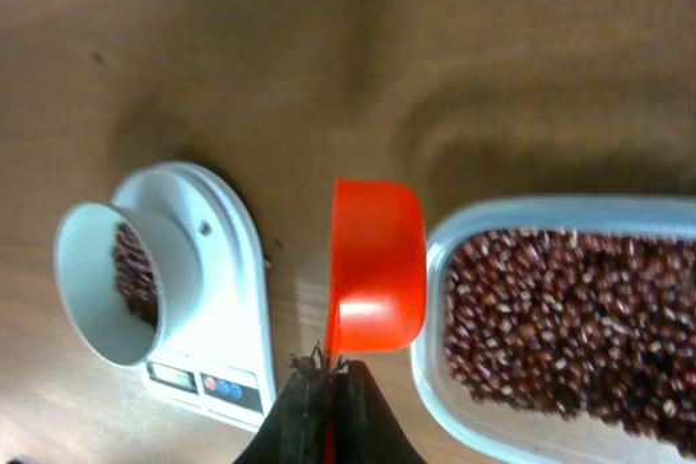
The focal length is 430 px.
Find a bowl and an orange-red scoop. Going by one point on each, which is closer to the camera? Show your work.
Bowl: pixel (120, 337), depth ≈ 33.5 cm
Orange-red scoop: pixel (376, 309), depth ≈ 12.1 cm
Compare the depths: 12.1 < 33.5
Closer: orange-red scoop
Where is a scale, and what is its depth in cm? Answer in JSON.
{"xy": [207, 372], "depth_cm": 36.5}
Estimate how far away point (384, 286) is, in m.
0.121
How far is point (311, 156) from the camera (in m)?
0.302
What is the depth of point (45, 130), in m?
0.460
